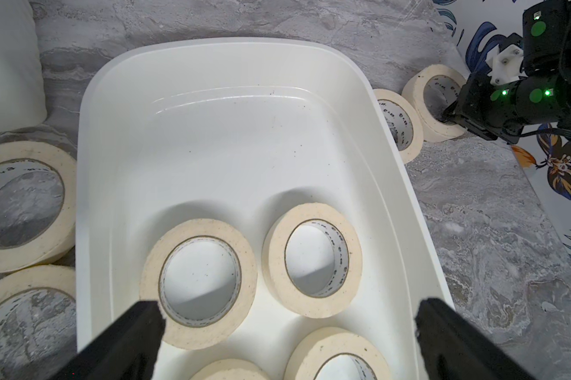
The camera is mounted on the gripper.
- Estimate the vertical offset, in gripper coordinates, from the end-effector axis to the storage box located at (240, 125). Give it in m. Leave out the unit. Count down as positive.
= +0.060
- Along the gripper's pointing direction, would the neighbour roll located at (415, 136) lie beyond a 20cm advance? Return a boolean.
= True
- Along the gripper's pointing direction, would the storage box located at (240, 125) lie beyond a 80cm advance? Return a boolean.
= False
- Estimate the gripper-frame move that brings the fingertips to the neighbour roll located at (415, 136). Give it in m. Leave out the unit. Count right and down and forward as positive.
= [+0.191, +0.087, +0.339]
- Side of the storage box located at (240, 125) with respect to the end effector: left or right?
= left
